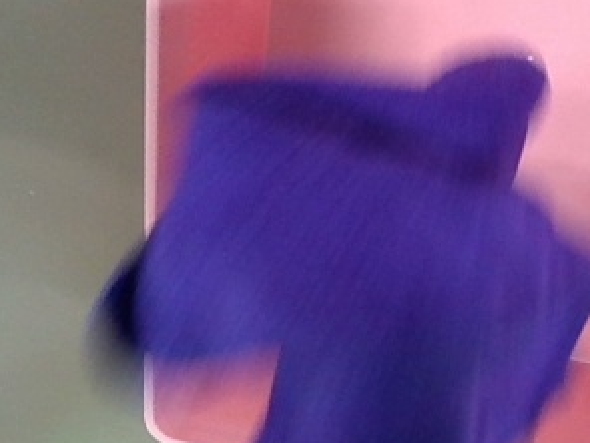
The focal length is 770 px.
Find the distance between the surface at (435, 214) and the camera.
18.6cm
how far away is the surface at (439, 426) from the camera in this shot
17.2cm
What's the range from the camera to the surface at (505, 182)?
19.8cm
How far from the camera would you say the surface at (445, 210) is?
18.6cm
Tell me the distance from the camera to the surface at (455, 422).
17.3cm
